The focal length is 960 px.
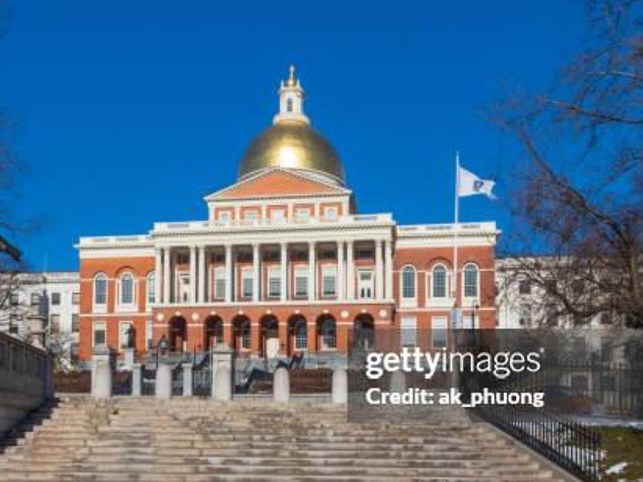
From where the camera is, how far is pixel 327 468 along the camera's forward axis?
1876cm

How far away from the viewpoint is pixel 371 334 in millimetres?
66632

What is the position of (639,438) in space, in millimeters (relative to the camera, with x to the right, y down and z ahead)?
(6395, 3998, 19725)

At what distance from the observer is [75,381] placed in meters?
47.9

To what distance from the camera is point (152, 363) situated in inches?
2616

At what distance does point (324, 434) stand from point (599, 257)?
697 cm

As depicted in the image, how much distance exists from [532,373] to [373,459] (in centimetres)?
583

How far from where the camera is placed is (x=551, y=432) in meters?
20.0

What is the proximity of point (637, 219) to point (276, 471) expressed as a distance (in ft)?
27.4

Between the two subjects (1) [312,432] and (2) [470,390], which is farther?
(2) [470,390]

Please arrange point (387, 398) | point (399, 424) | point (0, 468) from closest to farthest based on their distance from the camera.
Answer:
1. point (0, 468)
2. point (399, 424)
3. point (387, 398)

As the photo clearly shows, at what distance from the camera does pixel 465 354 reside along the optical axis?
2704 centimetres

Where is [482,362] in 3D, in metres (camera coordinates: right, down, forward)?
(4.40, 3.32, 26.50)

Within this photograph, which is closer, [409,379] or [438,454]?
[438,454]

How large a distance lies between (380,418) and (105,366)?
8273 mm

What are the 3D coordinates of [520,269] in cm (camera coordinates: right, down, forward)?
(583, 86, 2860)

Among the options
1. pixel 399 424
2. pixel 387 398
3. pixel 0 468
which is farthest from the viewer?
pixel 387 398

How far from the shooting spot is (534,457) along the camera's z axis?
1952 centimetres

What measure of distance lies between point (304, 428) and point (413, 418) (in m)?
2.96

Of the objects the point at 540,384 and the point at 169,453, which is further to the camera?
the point at 540,384

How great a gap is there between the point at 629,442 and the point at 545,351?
600cm

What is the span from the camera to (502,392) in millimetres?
23487

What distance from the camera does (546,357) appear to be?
972 inches
